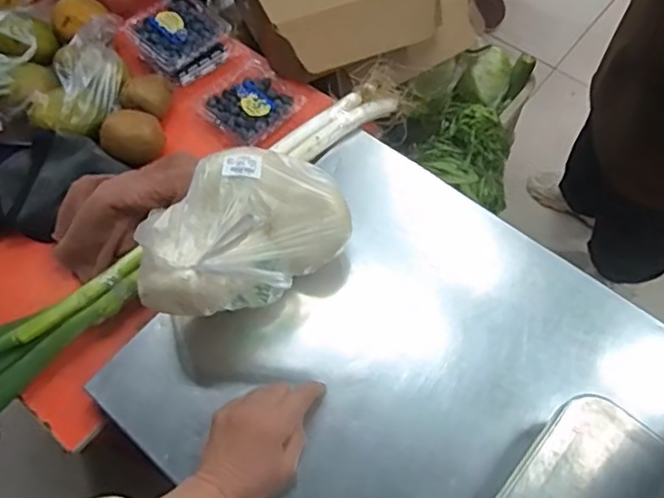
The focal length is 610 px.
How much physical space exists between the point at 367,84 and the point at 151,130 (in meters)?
0.305

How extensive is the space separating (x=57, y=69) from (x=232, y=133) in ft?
0.811

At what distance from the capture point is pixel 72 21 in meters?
0.923

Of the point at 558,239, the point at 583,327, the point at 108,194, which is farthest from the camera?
the point at 558,239

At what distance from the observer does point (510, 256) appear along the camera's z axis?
2.459 ft

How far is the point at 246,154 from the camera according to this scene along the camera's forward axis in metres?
0.646

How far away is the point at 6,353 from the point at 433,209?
0.534 m

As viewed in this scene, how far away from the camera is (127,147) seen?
33.02 inches

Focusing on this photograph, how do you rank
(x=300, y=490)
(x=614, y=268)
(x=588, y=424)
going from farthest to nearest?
(x=614, y=268) → (x=300, y=490) → (x=588, y=424)

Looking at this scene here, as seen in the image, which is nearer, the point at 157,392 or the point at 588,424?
the point at 588,424

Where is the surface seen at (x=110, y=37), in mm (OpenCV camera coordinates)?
(-336, -323, 919)

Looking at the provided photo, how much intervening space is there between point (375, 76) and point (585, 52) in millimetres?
1544

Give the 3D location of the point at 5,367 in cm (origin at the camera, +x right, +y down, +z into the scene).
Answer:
(-36.4, 13.1, 70.6)

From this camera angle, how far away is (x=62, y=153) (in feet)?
2.656

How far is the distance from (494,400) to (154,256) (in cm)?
38.0

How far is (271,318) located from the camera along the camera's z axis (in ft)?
2.512

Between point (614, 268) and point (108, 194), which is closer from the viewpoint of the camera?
point (108, 194)

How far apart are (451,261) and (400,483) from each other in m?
0.271

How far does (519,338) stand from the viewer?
68.5 centimetres

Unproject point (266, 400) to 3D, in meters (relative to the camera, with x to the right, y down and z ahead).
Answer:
(-0.063, 0.148, 0.610)

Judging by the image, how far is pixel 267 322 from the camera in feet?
2.506

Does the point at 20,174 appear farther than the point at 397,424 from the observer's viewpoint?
Yes

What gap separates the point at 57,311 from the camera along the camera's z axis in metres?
0.719
